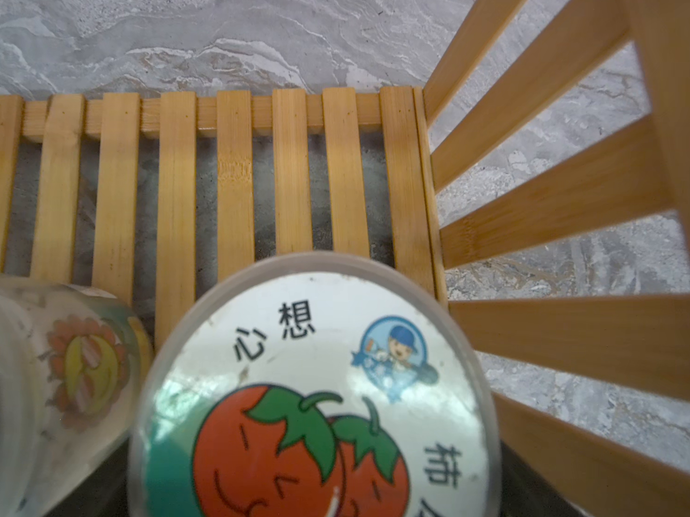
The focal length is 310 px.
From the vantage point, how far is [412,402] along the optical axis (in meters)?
0.074

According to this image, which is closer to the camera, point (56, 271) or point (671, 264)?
point (56, 271)

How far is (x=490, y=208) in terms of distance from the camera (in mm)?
137

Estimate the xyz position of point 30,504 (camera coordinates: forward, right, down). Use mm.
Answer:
(78, -85, 62)

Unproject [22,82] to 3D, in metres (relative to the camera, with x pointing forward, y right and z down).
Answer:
(0.174, -0.204, -0.104)

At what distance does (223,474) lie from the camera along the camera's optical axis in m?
0.065

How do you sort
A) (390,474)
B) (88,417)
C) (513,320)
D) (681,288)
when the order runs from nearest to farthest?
(390,474) < (88,417) < (513,320) < (681,288)

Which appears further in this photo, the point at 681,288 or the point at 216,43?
the point at 681,288

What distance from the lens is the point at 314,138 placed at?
0.194 meters

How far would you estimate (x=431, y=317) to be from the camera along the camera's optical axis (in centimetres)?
7.8

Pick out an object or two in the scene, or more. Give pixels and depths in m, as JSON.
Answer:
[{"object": "shelf", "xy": [177, 165], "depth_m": 0.162}, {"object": "tomato-lid jar", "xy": [315, 399], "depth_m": 0.070}]

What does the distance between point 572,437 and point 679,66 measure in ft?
0.310

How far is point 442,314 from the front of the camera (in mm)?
80

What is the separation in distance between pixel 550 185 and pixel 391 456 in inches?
3.59

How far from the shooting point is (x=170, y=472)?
0.064 meters

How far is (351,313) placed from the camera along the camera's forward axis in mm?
75

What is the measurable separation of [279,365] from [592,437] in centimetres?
9.4

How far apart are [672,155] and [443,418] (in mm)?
71
